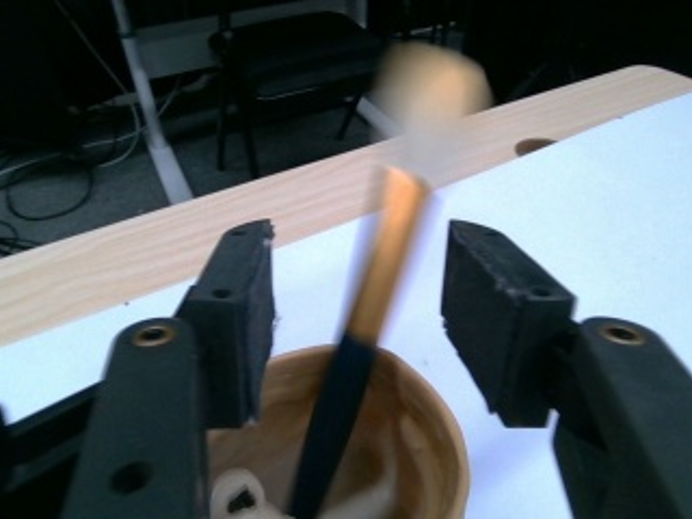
Q1. Which is at less depth: the spot at (65, 204) or the spot at (318, 241)?
A: the spot at (65, 204)
B: the spot at (318, 241)
A1. B: the spot at (318, 241)

Q2. Quick check: how far is the spot at (65, 204) from the spot at (318, 241)?
A: 1371 mm
B: 1944 mm
A2. A: 1371 mm

Q3. What margin of depth does the spot at (686, 342) have over the spot at (530, 489)?
A: 49 mm
B: 98 mm
A3. A: 49 mm

Q4. What's the distance to the spot at (50, 78) from the camera position?
A: 2909 mm
B: 1377 mm
A4. B: 1377 mm

